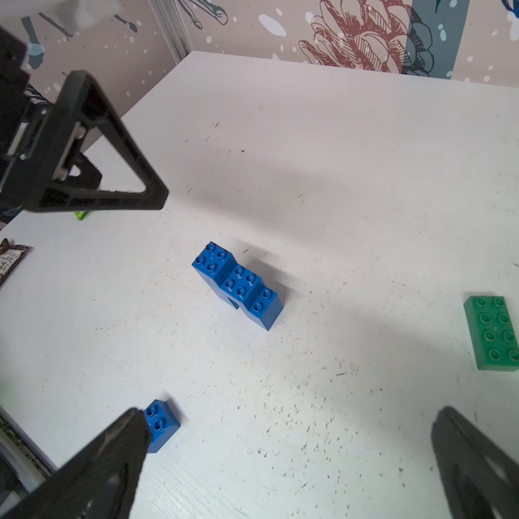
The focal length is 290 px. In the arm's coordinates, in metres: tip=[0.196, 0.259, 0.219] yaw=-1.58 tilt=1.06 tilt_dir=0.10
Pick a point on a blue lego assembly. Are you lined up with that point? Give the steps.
Blue lego assembly: at (236, 283)
Where the gripper would land if lowered straight down: (335, 449)
Gap right in the picture ≈ -0.087 m
Gap up in the picture ≈ 0.133 m
Picture right, in the arm's axes = (cos(yaw), sin(yaw)) = (cos(-1.58), sin(-1.58)) = (-0.009, -1.000)
Picture up, in the arm's axes = (-sin(yaw), cos(yaw)) = (1.000, -0.009)
Move = gap right × picture right + gap up × picture up = -0.087 × (-0.009, -1.000) + 0.133 × (1.000, -0.009) = (0.134, 0.086) m
New position = tip + move = (0.196, 0.259) + (0.134, 0.086) = (0.330, 0.345) m
Length of the move = √(0.134² + 0.086²) = 0.159 m
Lined up (within 0.02 m)? 0.159 ≥ 0.02, so no
